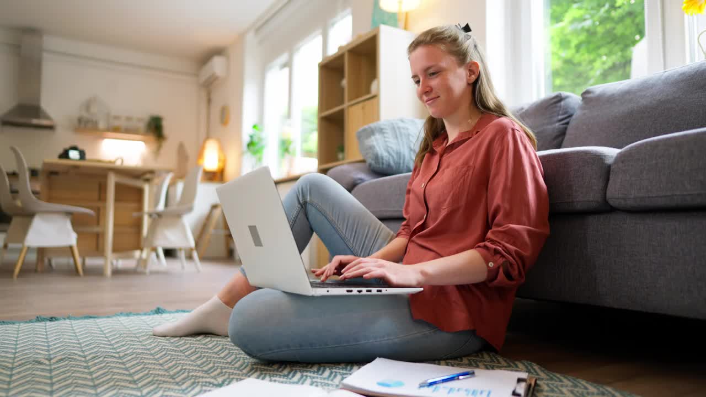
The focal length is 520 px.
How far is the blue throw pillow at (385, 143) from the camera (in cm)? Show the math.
Endpoints: (356, 135), (423, 135)
Physical size ≈ 31.3 cm
Apparent size = 423 − 356 = 67 px
Distance = focal length × physical size ÷ apparent size = 520 × 31.3 ÷ 67 = 242.9 cm
